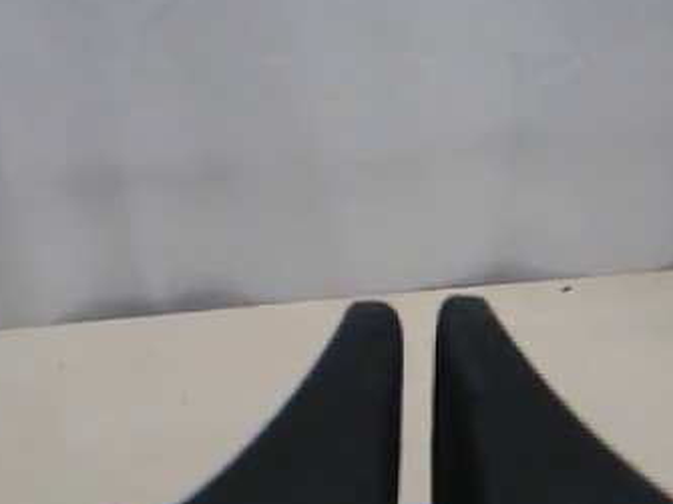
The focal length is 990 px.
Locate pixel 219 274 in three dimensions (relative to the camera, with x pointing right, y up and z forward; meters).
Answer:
(-0.084, -0.015, 0.726)

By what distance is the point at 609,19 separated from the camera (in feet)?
2.012

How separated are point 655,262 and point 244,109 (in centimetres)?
32.2

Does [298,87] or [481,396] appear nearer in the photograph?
[481,396]

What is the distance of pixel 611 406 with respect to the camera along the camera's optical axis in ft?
2.037

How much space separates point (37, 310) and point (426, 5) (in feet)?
1.191

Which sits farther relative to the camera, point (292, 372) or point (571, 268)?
point (571, 268)

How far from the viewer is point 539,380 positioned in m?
0.097

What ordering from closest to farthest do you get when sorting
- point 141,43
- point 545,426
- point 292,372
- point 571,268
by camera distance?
point 545,426, point 141,43, point 292,372, point 571,268

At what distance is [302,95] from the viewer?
0.643 m

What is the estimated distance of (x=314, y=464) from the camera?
80 millimetres

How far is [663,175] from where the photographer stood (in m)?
0.682

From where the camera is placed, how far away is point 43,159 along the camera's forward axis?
2.199 feet

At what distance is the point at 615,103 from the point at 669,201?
93mm

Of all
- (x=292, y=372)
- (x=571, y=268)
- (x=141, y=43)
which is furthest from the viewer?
(x=571, y=268)

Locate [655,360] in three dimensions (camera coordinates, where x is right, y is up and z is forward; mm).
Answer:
(208, -70, 649)

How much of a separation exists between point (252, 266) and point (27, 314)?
0.169 meters

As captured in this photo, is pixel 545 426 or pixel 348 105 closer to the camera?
pixel 545 426

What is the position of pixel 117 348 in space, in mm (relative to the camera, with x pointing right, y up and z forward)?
(-152, -66, 714)

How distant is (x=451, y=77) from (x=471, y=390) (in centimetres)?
56.1

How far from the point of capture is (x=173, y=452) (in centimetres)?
62.7

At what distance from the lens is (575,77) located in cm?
63.7

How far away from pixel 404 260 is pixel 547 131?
0.462ft
